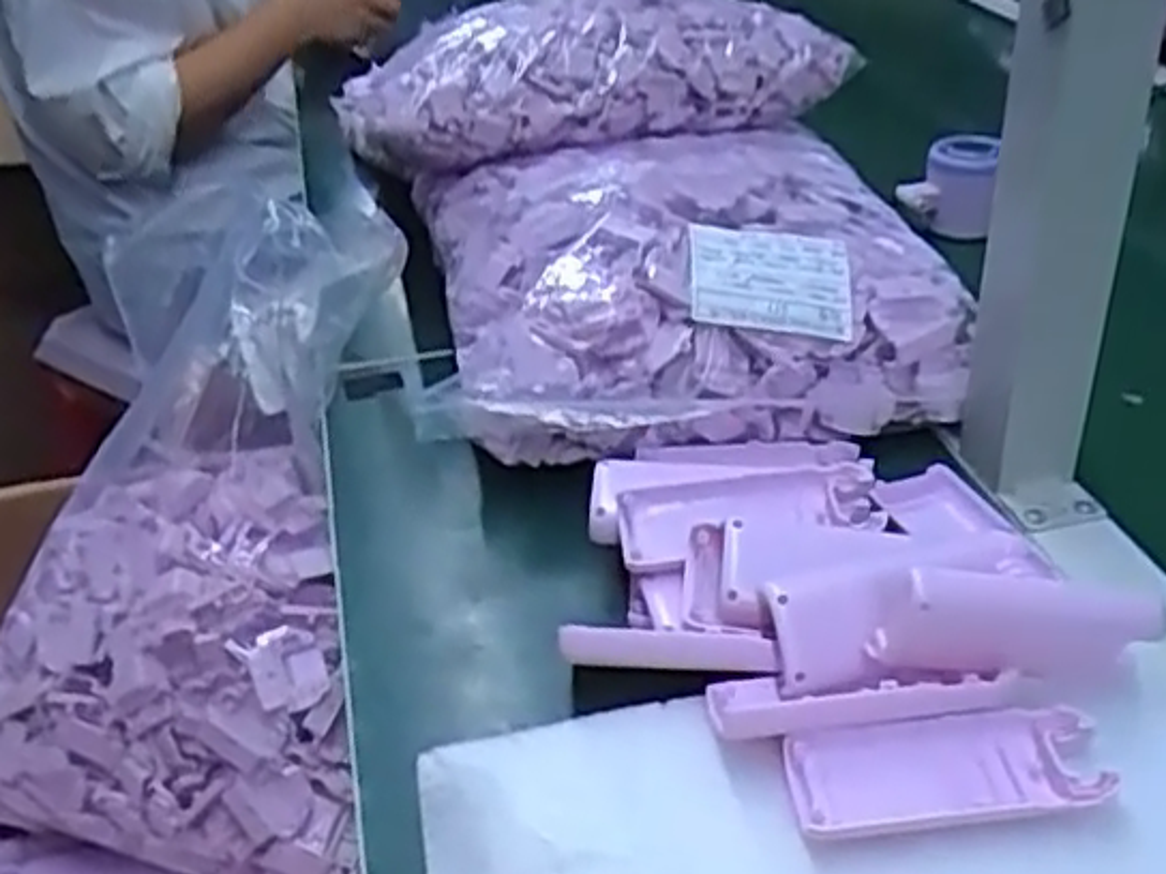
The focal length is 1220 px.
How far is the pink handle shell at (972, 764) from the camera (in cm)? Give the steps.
Endpoints: (796, 812), (1116, 774)
True size ≈ 11.0 cm
Size in the image = √((1116 − 796)² + (812 − 774)²) = 322 px
Distance from the camera = focal length × true size / size in the image = 1220 × 11.0 / 322 = 41.7 cm
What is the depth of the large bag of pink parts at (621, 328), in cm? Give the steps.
Endpoints: (452, 339), (971, 293)
True size ≈ 28.4 cm
Size in the image = √((971 − 452)² + (339 − 293)²) = 521 px
Distance from the camera = focal length × true size / size in the image = 1220 × 28.4 / 521 = 66.5 cm
